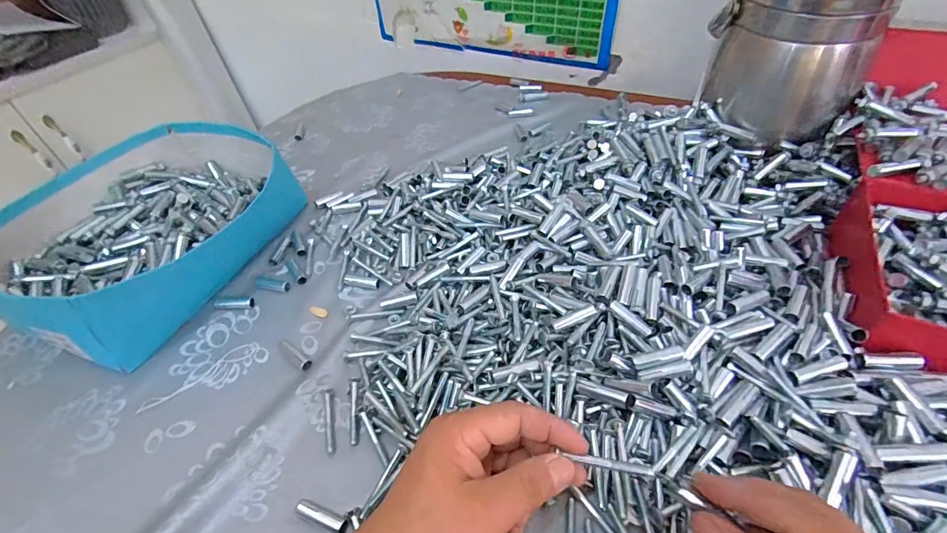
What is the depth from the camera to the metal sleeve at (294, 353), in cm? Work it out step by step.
Edges: (283, 340), (308, 369)
Actual size across the line of sight: about 3.7 cm
Size in pixels = sqrt((308 - 283)^2 + (369 - 340)^2) = 38 px
Focal length: about 440 px
Distance from the camera = focal length * actual size / size in pixels = 440 * 3.7 / 38 = 42.8 cm
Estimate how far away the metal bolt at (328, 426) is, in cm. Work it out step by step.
Edges: (328, 389), (330, 455)
Actual size across the line of sight: about 5.6 cm
Size in pixels = sqrt((330 - 328)^2 + (455 - 389)^2) = 66 px
Distance from the camera = focal length * actual size / size in pixels = 440 * 5.6 / 66 = 37.3 cm
